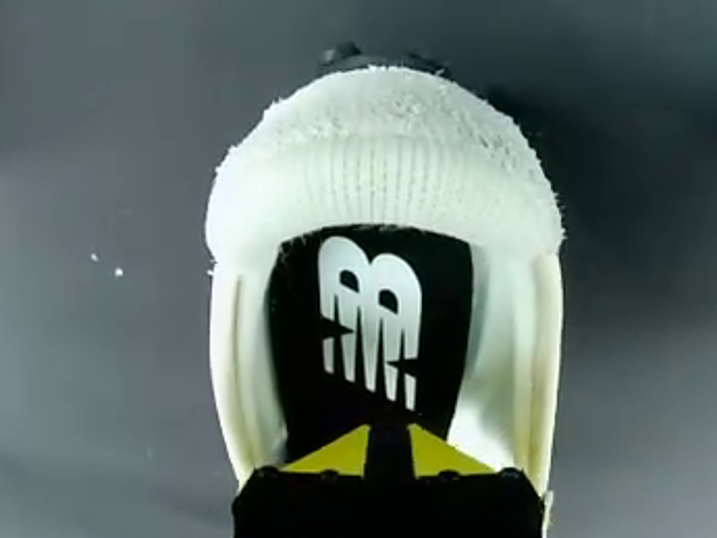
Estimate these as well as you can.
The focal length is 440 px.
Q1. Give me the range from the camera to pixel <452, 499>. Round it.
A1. Roughly 8 cm.

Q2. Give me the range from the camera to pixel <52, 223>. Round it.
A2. Roughly 17 cm.

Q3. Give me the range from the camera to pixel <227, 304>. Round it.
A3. Roughly 10 cm.

